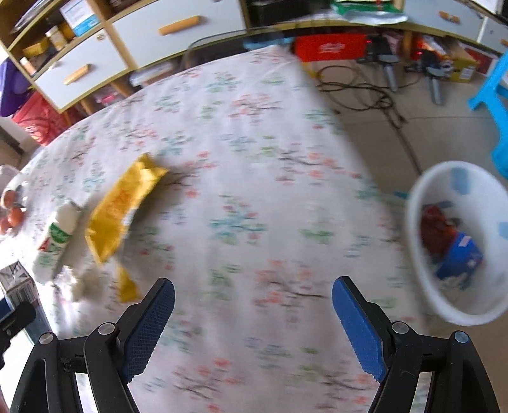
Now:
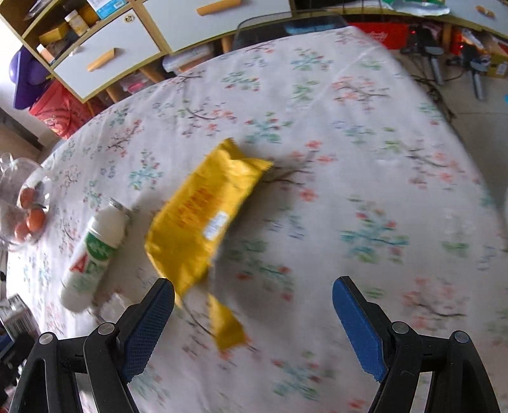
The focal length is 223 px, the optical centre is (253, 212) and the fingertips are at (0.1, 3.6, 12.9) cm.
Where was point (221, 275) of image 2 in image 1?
[130, 251]
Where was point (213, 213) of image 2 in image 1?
[128, 207]
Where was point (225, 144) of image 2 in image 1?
[143, 157]
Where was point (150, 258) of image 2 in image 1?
[87, 239]
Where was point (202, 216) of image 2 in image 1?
[122, 210]
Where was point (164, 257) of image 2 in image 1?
[96, 239]
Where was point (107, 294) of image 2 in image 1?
[61, 268]
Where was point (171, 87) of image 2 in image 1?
[119, 109]
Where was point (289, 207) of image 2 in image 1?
[177, 203]
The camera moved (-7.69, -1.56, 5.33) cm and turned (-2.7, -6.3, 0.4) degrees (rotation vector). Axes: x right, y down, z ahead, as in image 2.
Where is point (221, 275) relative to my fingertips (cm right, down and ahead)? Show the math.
Match in image 1: (130, 251)
Lens distortion: too large to triangulate
Depth by eye ~ 16.2 cm
Right of the camera = (x - centre x) * depth / focal length = (221 - 253) * 16.2 / 223 = -2.3 cm
Down from the camera = (y - centre y) * depth / focal length = (275 - 212) * 16.2 / 223 = 4.6 cm
Offset = (right, down, depth) - fingertips = (-2.3, 4.6, 16.2) - (0.1, 3.6, 12.9) = (-2.4, 1.0, 3.3) cm
Would the fingertips close on that exact spot? no
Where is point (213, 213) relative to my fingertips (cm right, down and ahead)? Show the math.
Match in image 1: (128, 207)
Lens distortion: too large to triangulate
Depth by eye ~ 16.6 cm
Right of the camera = (x - centre x) * depth / focal length = (213 - 253) * 16.6 / 223 = -3.0 cm
Down from the camera = (y - centre y) * depth / focal length = (213 - 212) * 16.6 / 223 = 0.1 cm
Offset = (right, down, depth) - fingertips = (-3.0, 0.1, 16.6) - (0.1, 3.6, 12.9) = (-3.1, -3.5, 3.7) cm
Would the fingertips close on that exact spot? no
